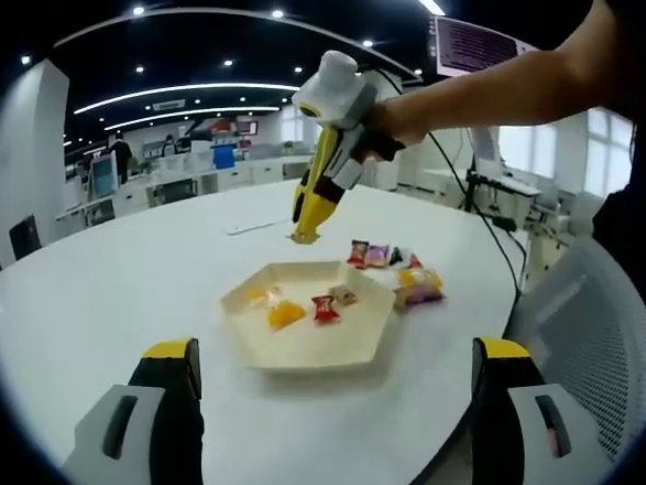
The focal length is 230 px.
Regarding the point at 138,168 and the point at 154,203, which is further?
the point at 138,168

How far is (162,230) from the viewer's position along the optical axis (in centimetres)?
59.6

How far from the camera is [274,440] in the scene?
14.0 cm

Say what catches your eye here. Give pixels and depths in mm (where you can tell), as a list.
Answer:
- small pale pack (341, 295): 314 mm
- orange snack packet (304, 237): 269 mm
- red pack (321, 308): 287 mm
- yellow-orange pack (278, 310): 276 mm
- pale strip (266, 222): 639 mm
- grey mesh chair (595, 333)

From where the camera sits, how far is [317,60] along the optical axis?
11.726 ft

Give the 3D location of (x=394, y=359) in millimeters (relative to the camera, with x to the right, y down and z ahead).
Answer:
(78, 130, 226)

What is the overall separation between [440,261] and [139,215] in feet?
3.650

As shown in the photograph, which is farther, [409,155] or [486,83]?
[409,155]

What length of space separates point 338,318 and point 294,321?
0.056 meters

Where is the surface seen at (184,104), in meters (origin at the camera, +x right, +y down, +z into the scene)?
(-3.637, -3.584, 4.465)

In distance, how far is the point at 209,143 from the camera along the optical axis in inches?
84.48

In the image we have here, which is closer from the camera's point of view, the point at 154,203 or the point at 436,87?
the point at 436,87

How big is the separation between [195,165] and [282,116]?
14.369ft

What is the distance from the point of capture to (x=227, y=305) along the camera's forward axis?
0.273 m

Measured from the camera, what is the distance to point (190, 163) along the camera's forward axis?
2090 mm

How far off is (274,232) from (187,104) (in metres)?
6.527

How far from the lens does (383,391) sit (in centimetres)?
18.9

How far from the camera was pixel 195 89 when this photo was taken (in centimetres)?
407.5
